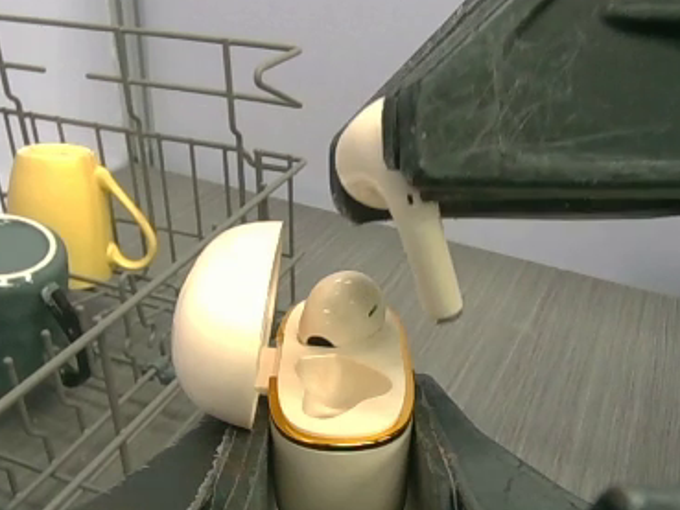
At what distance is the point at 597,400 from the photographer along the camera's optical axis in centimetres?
55.0

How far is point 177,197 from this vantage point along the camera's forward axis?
85.5 cm

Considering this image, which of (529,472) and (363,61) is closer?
(529,472)

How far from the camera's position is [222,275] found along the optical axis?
0.346 ft

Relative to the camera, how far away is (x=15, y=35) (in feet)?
2.587

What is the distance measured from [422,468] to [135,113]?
926mm

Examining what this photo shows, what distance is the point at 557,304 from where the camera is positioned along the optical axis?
674 millimetres

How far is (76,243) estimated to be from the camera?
56.1cm

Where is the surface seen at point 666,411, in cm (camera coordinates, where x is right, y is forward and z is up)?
(25.1, 54.1, -12.0)

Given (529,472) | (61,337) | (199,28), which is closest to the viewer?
(529,472)

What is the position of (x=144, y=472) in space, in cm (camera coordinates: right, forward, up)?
(-2.5, 9.1, -2.8)

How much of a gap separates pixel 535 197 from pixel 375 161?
2.2 cm

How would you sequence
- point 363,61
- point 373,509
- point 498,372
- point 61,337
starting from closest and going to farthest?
point 373,509 < point 61,337 < point 498,372 < point 363,61

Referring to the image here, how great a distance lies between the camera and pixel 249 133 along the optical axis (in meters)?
0.899

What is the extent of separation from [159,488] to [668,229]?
2.427 feet

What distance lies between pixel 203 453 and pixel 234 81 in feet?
2.713

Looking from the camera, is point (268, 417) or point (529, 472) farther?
point (268, 417)

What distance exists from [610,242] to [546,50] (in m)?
0.713

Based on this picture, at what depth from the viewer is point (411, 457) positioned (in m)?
0.111

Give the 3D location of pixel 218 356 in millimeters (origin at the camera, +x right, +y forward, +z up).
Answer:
(-17, 102, -14)

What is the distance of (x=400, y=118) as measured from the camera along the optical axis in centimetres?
9.0

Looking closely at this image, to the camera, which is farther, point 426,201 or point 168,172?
point 168,172
